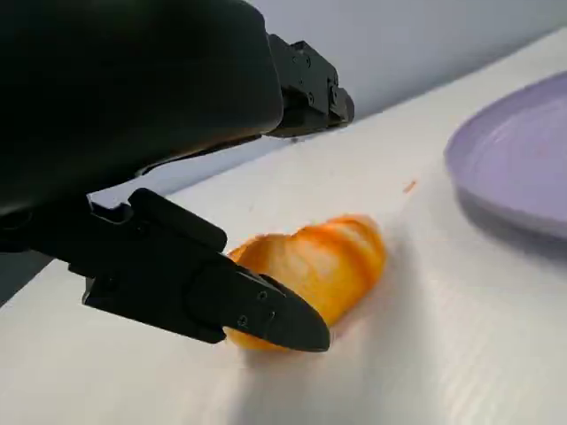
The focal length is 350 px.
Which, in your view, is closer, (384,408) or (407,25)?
(384,408)

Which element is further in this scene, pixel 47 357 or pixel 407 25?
pixel 407 25

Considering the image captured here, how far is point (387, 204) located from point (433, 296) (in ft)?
0.35

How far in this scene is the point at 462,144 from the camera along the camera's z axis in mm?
240

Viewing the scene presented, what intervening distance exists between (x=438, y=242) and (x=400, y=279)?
0.04 metres

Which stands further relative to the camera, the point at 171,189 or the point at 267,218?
the point at 171,189

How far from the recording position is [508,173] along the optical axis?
21.7cm

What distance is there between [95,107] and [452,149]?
232mm

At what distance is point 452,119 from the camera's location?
0.35m

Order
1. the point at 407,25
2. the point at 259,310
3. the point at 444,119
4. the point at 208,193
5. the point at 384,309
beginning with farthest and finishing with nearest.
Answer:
the point at 208,193 > the point at 407,25 > the point at 444,119 > the point at 384,309 > the point at 259,310

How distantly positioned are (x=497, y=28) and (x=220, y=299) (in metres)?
0.49

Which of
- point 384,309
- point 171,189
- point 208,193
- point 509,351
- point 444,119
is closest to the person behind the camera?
point 509,351

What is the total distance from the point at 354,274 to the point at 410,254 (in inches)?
1.95

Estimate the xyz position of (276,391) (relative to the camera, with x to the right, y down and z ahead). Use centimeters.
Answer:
(-0.5, 8.3, 16.1)

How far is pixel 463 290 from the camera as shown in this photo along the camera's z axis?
6.47 inches

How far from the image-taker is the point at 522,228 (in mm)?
181

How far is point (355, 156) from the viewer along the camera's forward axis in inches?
14.97

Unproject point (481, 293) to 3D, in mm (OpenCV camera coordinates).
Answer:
(88, 37, 158)

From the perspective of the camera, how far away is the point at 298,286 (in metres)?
0.16

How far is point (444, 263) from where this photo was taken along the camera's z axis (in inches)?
7.30

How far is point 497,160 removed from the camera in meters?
0.23

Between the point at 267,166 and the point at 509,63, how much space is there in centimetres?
33.0

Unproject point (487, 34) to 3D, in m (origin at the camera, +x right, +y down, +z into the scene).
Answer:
(0.245, -0.222, 0.425)
